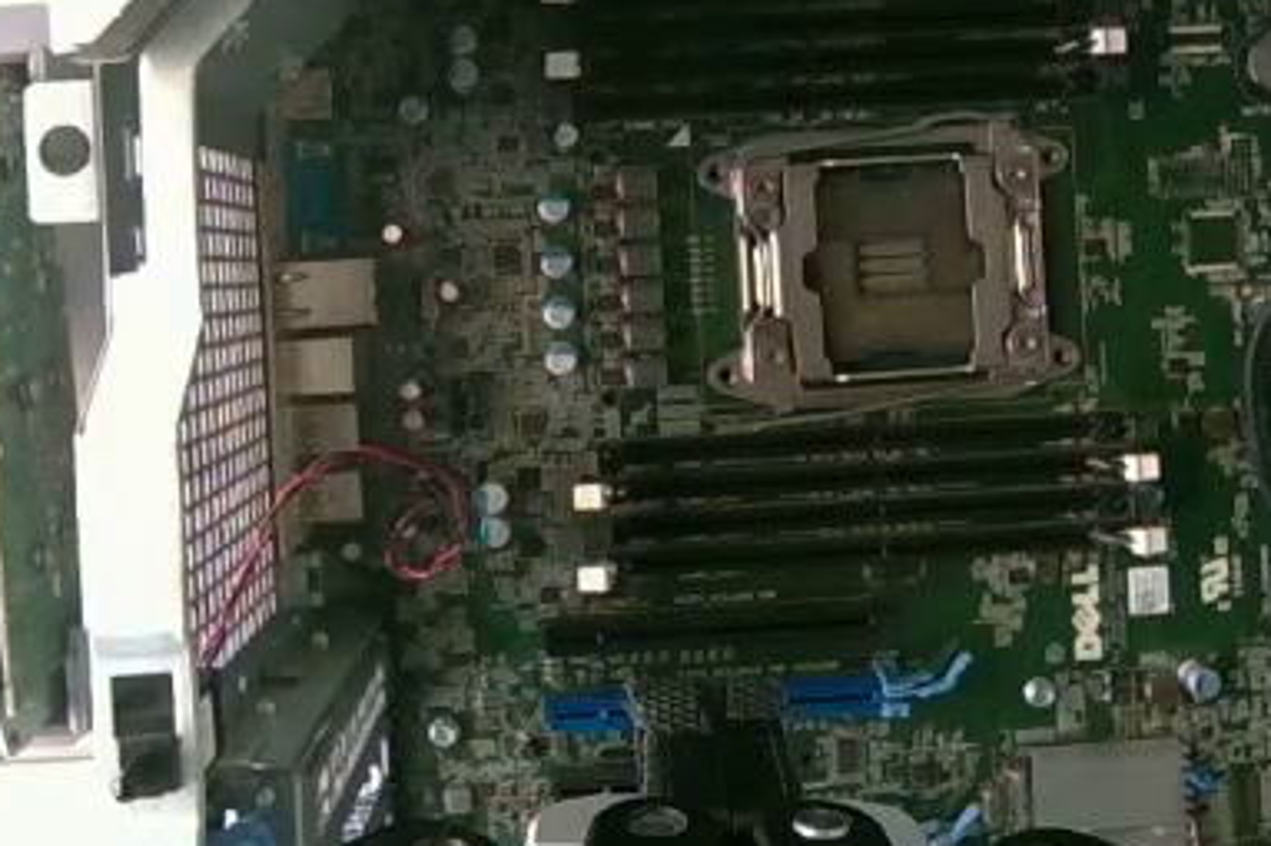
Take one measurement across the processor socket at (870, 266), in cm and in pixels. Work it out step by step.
Actual span ~ 8.2 cm
Edge pixels: (744, 275), (1042, 255)
Apparent span = sqrt((1042 - 744)**2 + (275 - 255)**2) = 299 px
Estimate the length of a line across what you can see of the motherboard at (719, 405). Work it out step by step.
Actual span ~ 26.0 cm
Edge pixels: (276, 388), (1234, 425)
Apparent span = sqrt((1234 - 276)**2 + (425 - 388)**2) = 959 px
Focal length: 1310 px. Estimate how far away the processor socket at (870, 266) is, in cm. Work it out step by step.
Depth = focal length * actual span / apparent span = 1310 * 8.2 / 299 = 35.9 cm
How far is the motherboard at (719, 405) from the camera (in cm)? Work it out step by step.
Depth = focal length * actual span / apparent span = 1310 * 26.0 / 959 = 35.5 cm
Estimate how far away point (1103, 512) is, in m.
0.358
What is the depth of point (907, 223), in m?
0.360
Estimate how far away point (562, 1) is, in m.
0.348
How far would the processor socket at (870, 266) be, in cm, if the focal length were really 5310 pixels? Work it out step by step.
Depth = focal length * actual span / apparent span = 5310 * 8.2 / 299 = 145.6 cm
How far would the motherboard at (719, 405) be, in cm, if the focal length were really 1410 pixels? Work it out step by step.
Depth = focal length * actual span / apparent span = 1410 * 26.0 / 959 = 38.2 cm
